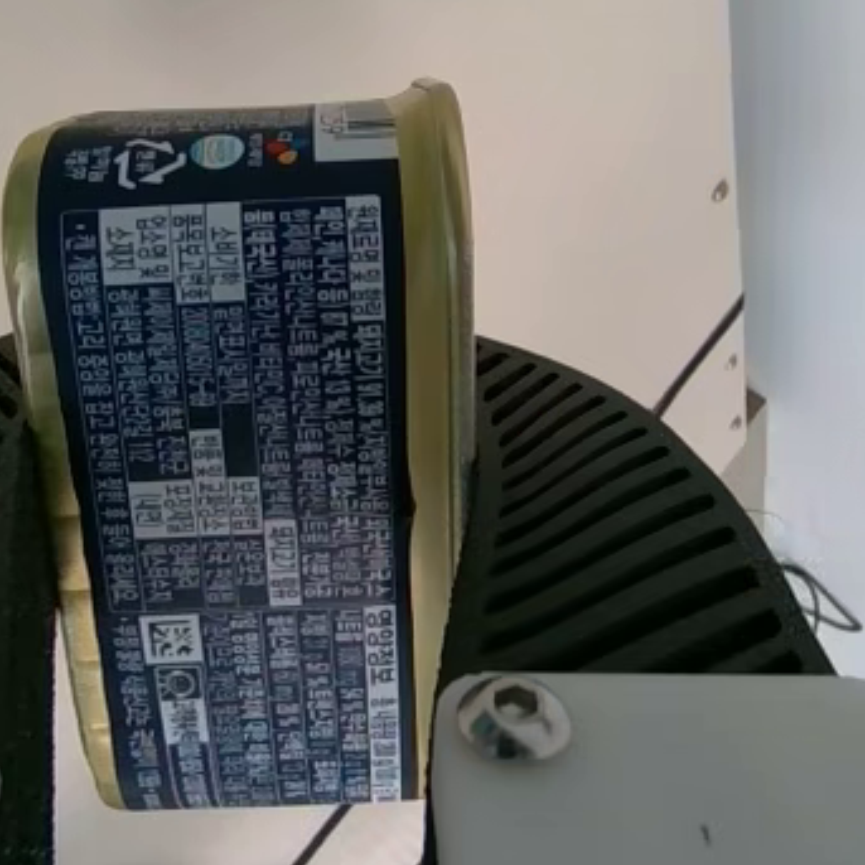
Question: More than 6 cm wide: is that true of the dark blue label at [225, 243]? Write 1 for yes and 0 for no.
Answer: 0

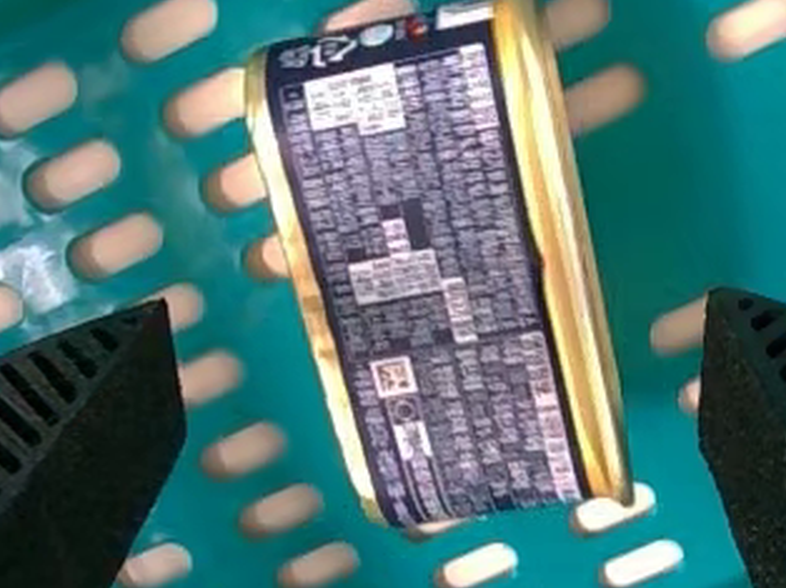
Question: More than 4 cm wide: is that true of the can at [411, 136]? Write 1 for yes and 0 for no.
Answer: 1

